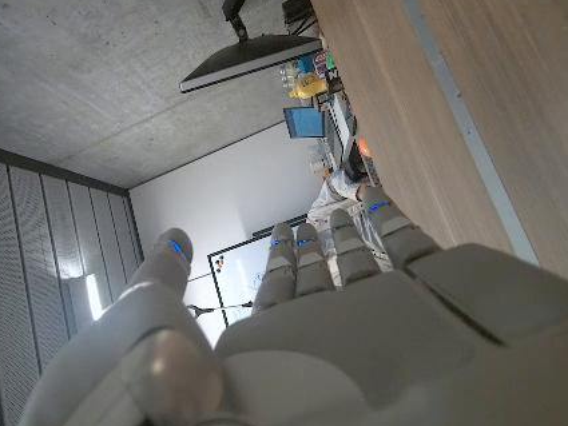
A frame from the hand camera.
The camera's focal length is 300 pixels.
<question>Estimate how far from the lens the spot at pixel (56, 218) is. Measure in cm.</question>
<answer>162.0 cm.</answer>
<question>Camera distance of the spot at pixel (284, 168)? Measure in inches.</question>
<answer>98.2 in.</answer>
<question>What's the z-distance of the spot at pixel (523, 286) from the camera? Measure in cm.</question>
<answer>6.2 cm.</answer>
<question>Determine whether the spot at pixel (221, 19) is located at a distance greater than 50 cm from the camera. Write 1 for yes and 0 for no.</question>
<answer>1</answer>
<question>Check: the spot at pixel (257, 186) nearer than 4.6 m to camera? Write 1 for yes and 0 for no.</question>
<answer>1</answer>
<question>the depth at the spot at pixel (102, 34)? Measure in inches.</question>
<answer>42.7 in.</answer>
